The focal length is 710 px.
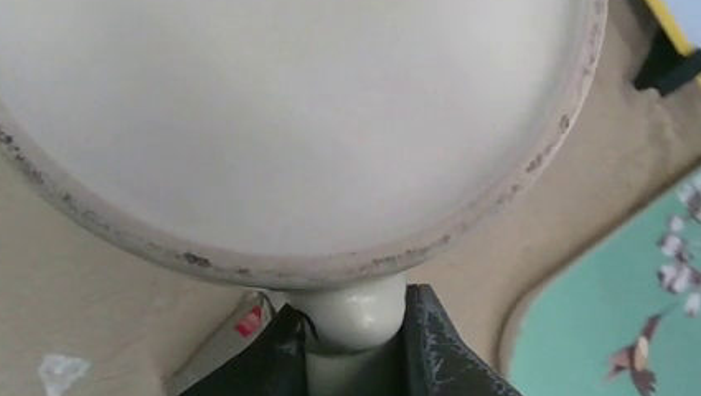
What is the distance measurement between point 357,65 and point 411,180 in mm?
18

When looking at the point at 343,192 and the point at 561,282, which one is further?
the point at 561,282

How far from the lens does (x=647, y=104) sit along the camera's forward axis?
16.27 inches

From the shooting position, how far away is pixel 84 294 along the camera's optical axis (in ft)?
0.872

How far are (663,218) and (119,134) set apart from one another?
41.1cm

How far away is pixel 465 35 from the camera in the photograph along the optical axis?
10.0 centimetres

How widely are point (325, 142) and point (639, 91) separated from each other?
0.361m

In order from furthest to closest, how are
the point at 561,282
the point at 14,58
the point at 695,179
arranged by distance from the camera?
the point at 695,179 > the point at 561,282 > the point at 14,58

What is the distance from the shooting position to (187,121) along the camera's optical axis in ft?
0.311

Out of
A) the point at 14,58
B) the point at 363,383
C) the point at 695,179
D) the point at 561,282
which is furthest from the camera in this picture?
the point at 695,179

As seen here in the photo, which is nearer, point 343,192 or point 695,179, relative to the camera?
point 343,192

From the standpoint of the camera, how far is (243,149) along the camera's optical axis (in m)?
0.096

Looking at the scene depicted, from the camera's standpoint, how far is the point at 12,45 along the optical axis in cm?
9.2

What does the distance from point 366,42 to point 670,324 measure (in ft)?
1.402

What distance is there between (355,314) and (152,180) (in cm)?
3.6

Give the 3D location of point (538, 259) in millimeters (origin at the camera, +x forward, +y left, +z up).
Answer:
(385, -104, -34)

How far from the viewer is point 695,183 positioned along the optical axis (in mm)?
446

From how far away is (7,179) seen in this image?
9.74 inches

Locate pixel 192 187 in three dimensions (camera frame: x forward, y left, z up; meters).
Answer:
(0.095, 0.021, 0.001)

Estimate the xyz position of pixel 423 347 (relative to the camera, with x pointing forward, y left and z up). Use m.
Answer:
(0.107, -0.011, -0.022)

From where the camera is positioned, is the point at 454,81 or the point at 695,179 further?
the point at 695,179

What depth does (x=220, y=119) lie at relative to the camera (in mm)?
95
